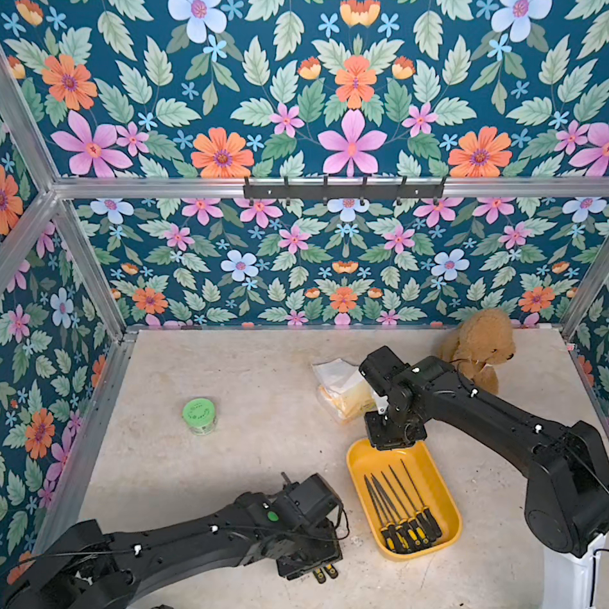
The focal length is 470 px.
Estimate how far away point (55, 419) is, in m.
1.009
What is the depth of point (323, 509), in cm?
67.3
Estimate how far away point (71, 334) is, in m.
1.075
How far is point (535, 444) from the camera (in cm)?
53.0
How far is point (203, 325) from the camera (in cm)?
126.4
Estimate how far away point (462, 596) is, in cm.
82.2
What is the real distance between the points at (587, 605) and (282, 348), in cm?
81.5
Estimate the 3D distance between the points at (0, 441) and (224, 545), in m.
0.557
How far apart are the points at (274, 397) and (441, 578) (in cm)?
51.3
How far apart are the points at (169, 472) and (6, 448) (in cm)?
29.4
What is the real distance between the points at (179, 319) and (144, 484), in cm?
47.2
